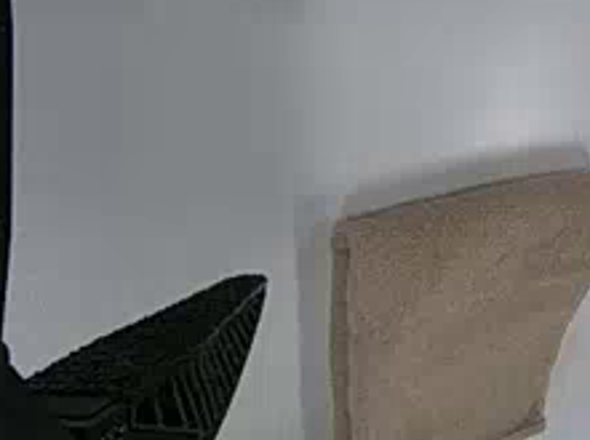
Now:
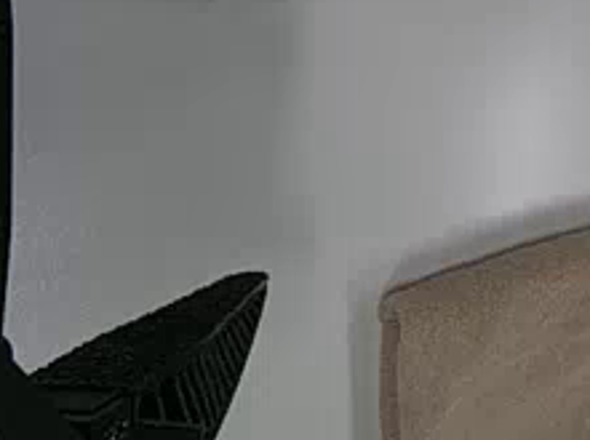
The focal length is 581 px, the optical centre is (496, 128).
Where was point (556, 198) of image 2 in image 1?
[515, 138]
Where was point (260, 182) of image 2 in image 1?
[200, 96]
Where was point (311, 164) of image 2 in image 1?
[254, 80]
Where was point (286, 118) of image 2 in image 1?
[227, 29]
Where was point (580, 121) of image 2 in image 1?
[539, 57]
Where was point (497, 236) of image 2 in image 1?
[454, 173]
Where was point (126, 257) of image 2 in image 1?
[59, 166]
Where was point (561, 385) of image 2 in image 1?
[522, 331]
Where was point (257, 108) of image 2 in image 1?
[195, 15]
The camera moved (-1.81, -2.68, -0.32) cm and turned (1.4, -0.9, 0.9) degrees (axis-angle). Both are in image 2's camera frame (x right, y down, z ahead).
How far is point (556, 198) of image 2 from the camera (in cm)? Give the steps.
Match in image 1: (515, 138)
Lens distortion: small
With the camera's turn undone = (515, 138) rotated by (-1.4, 0.9, -0.9) degrees = (524, 152)
Shift in y = 152 - 198 = -46 px
Pixels from centre = 152 - 128 = 24 px
Depth = (focal length * move down - pixels from centre * move ahead) / shift = (581 * (-2.68) - 24 * (-0.32)) / (-46) = (-1557.08 - (-7.68)) / (-46) = -1549.4 / (-46) = 33.7 cm
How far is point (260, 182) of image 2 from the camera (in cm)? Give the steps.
Match in image 1: (200, 96)
Lens distortion: small
With the camera's turn undone = (200, 96) rotated by (-1.4, 0.9, -0.9) degrees = (211, 115)
Shift in y = 115 - 182 = -67 px
Pixels from centre = 115 - 128 = -13 px
Depth = (focal length * move down - pixels from centre * move ahead) / shift = (581 * (-2.68) - (-13) * (-0.32)) / (-67) = (-1557.08 - 4.16) / (-67) = -1561.24 / (-67) = 23.3 cm
